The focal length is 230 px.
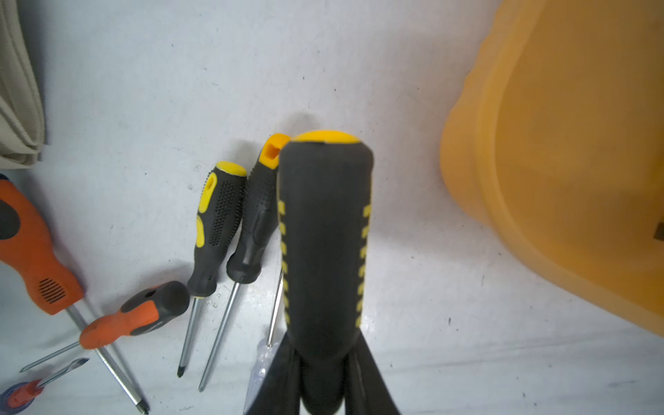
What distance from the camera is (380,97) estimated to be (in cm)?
13.6

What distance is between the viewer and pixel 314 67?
0.138m

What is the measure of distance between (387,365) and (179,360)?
6.01 inches

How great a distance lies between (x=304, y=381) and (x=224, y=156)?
4.99 inches

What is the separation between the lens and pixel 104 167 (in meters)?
0.161

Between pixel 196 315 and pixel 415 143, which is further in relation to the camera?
pixel 196 315

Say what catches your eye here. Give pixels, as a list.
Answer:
- black-and-yellow screwdriver (323, 252)

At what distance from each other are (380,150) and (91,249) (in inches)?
8.51

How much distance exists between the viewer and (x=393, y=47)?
0.433 ft

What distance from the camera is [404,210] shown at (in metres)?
0.143

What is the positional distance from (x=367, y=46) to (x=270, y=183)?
92mm

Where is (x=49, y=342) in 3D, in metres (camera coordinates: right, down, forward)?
(-0.220, 0.101, 0.186)

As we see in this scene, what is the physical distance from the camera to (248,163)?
0.491 feet

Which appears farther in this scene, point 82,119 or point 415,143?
point 82,119

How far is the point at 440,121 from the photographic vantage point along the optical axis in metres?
0.134

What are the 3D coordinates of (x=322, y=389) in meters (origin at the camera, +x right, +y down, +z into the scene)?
(0.000, 0.053, 0.073)

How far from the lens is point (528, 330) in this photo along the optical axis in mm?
144

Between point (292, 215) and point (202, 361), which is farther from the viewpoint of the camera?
point (202, 361)
